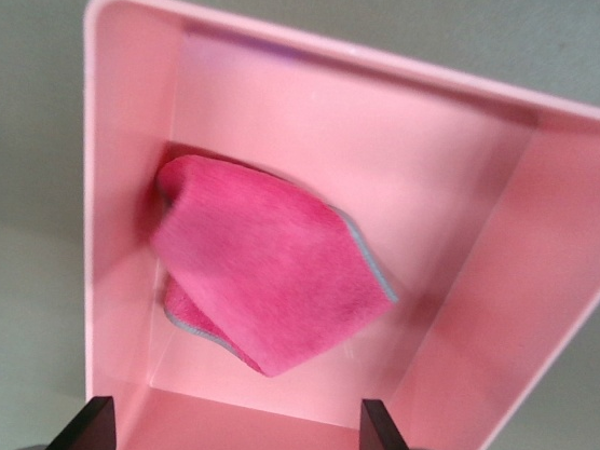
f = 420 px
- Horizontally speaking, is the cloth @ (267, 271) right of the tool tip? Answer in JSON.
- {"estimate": true}
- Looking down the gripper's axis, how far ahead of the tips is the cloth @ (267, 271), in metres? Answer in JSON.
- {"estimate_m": 0.121}
